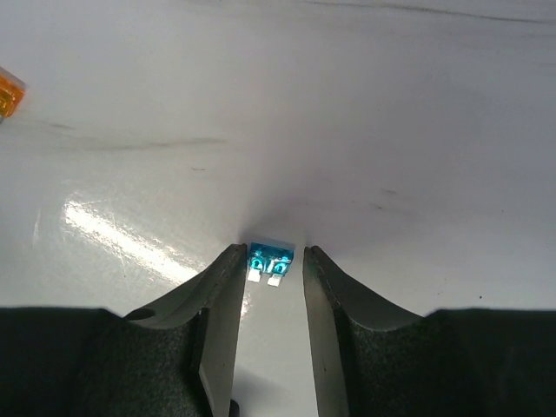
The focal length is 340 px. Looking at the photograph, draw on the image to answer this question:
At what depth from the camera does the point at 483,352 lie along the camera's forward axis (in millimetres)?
31

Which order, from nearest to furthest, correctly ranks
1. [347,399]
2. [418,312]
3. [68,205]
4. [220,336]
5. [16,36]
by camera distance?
[347,399] < [220,336] < [16,36] < [68,205] < [418,312]

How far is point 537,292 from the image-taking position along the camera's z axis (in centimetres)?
16.0

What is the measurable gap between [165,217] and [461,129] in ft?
0.410

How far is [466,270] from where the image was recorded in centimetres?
15.5

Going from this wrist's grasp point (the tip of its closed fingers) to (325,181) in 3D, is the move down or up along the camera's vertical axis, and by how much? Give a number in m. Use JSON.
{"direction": "up", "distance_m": 0.030}

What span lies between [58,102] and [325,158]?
4.08 inches

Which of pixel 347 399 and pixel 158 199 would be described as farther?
pixel 158 199

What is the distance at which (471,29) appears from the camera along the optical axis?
11.8 cm

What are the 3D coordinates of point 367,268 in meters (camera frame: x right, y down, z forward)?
(0.039, 0.026, 0.155)

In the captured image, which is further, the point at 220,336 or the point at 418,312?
the point at 418,312

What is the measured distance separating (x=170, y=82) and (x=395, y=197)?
3.91 inches

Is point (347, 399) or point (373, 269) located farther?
point (373, 269)

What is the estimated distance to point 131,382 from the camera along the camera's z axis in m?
0.043

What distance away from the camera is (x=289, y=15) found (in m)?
0.116

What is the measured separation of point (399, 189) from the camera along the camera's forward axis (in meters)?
0.141

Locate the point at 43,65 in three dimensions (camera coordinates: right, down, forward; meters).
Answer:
(-0.086, -0.053, 0.122)

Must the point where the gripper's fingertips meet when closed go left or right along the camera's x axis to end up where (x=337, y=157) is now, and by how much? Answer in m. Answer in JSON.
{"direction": "right", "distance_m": 0.028}

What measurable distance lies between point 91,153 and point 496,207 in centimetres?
16.8

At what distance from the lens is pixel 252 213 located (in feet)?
0.473

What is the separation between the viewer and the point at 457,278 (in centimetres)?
15.7

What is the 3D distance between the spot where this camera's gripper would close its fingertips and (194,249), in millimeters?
33

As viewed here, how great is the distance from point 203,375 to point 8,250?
0.448ft

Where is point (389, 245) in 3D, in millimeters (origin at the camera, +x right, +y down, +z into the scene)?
(48, 15, 150)

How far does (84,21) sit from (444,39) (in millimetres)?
126

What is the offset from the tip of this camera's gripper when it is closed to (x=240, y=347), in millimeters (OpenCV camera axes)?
(-15, 51, 23)

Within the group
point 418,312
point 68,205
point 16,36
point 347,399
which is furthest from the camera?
point 418,312
